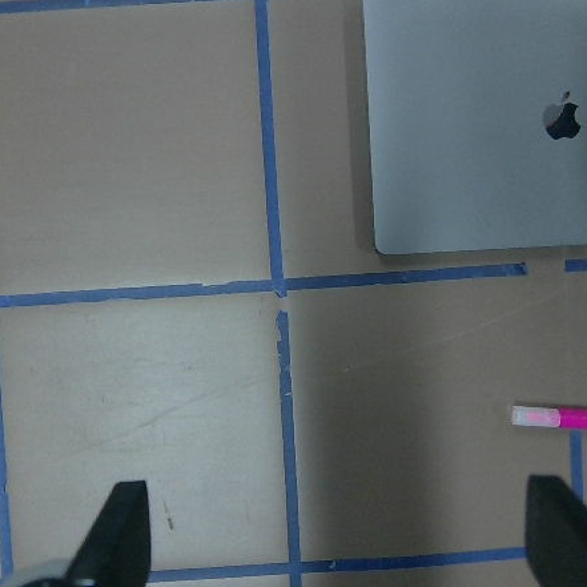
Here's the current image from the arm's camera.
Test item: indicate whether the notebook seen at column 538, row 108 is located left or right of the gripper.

right

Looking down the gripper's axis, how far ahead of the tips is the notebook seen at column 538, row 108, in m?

0.358 m

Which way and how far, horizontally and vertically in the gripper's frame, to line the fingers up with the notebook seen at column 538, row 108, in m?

right: 0.189 m; up: 0.149 m

